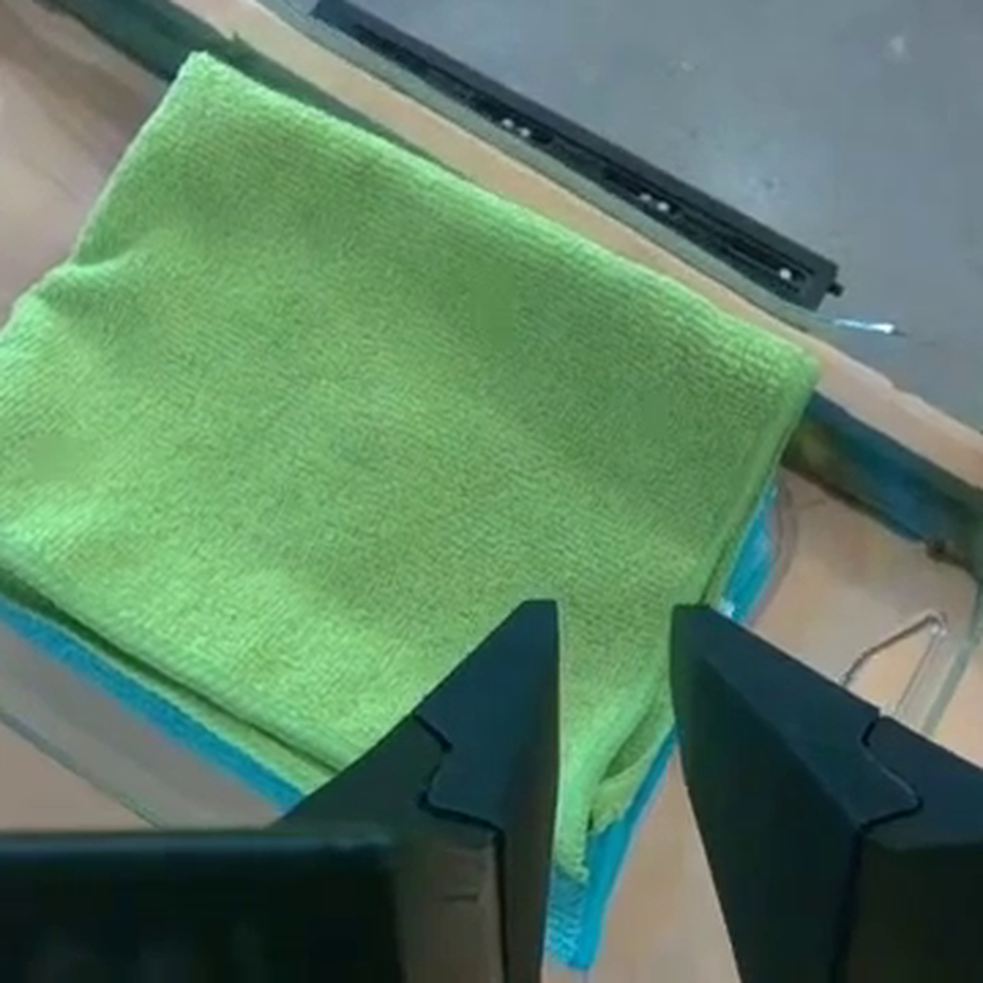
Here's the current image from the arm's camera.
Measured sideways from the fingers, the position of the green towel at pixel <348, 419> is 6.4 centimetres to the left.
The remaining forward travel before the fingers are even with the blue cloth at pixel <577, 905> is 6.1 centimetres.
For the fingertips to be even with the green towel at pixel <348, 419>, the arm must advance 12.7 centimetres.
